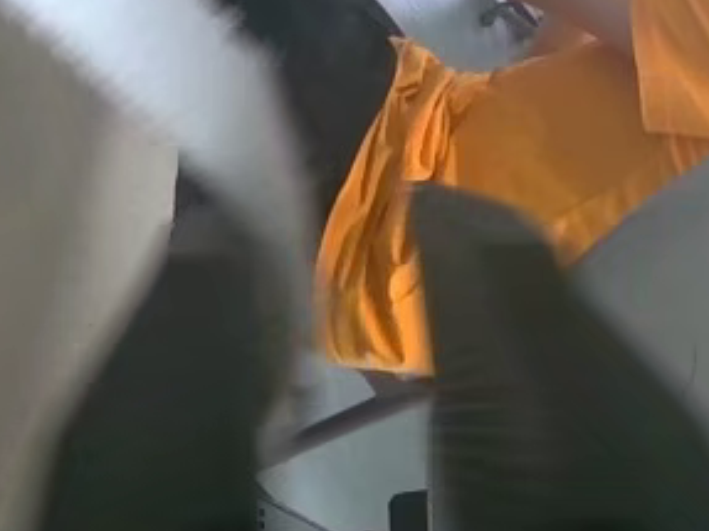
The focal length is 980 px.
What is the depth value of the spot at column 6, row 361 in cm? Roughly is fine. Around 13 centimeters.
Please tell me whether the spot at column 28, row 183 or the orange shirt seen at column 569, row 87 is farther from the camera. The orange shirt seen at column 569, row 87.
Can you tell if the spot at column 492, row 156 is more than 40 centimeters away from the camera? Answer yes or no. Yes.
